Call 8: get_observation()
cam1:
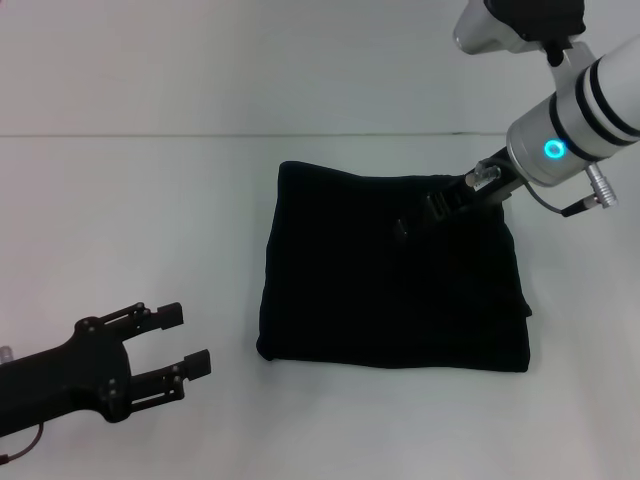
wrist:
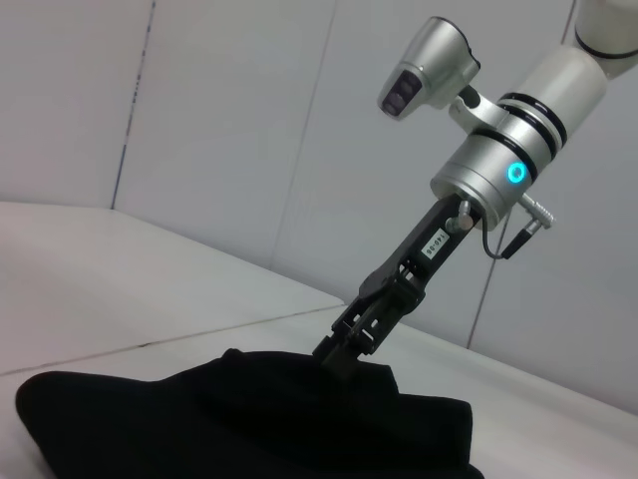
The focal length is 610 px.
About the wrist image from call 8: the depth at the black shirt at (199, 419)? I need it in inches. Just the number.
17.7
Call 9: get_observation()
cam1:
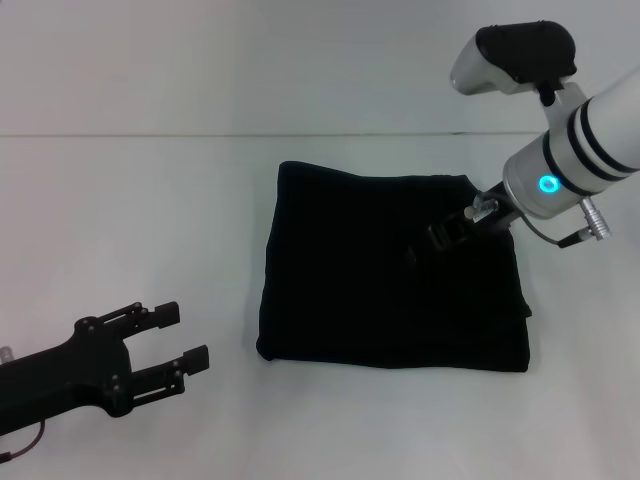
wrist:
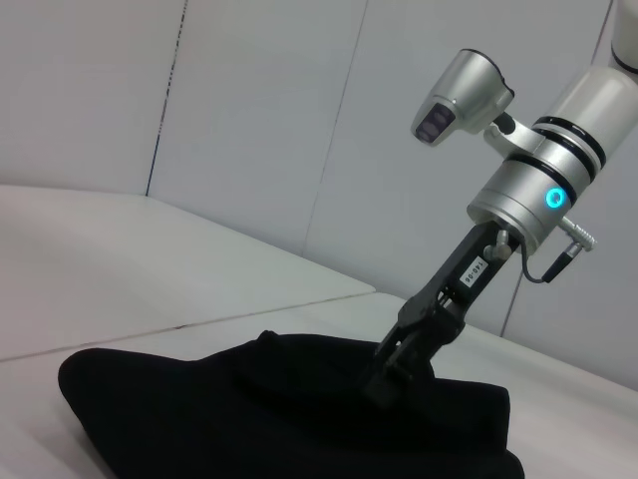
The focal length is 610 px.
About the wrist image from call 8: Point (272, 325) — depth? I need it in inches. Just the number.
30.3
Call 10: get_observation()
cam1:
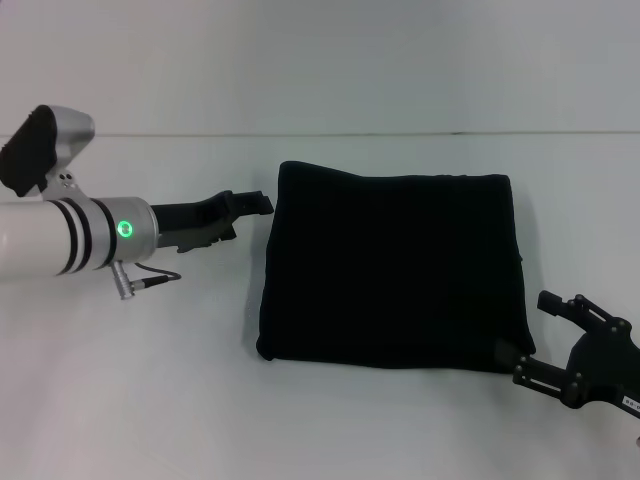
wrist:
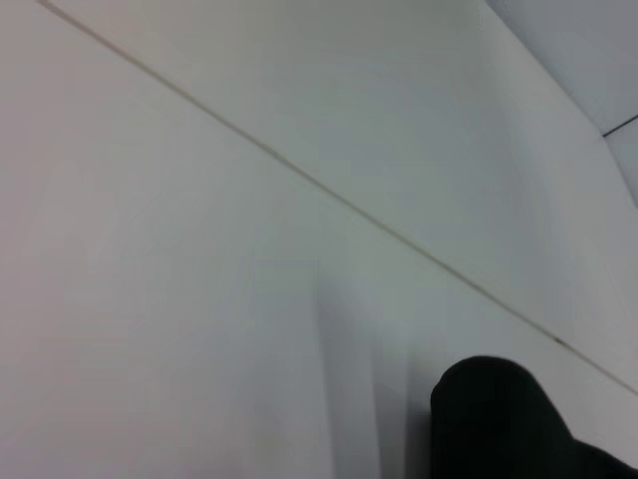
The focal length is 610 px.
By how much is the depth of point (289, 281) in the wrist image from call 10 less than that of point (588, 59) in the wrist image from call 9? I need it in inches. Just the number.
23.7
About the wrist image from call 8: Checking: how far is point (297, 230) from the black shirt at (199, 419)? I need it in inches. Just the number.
25.0
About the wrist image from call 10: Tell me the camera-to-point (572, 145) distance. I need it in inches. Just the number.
31.9
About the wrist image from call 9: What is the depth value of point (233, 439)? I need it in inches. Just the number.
15.6
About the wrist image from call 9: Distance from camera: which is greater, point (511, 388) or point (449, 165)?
point (449, 165)
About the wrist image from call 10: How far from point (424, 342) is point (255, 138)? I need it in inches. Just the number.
5.3
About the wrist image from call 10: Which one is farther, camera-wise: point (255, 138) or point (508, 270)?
point (508, 270)
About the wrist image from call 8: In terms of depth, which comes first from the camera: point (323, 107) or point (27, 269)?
point (27, 269)
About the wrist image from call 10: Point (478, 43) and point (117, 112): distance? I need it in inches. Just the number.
22.4
